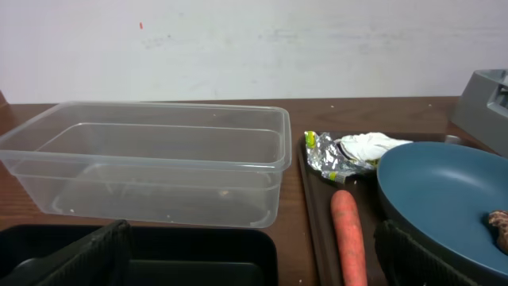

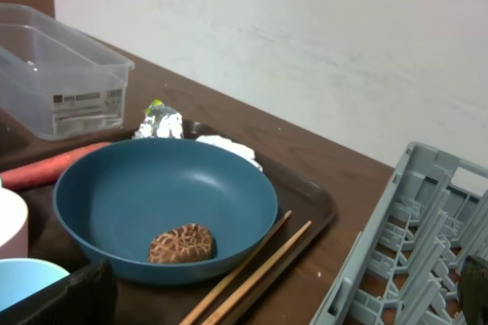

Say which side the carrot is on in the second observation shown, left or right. left
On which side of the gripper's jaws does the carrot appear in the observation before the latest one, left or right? right
